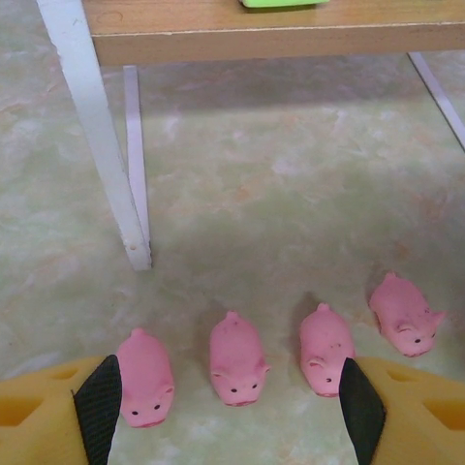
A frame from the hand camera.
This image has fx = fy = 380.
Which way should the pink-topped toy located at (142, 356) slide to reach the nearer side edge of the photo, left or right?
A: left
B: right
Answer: A
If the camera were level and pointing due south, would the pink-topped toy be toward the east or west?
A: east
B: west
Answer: A
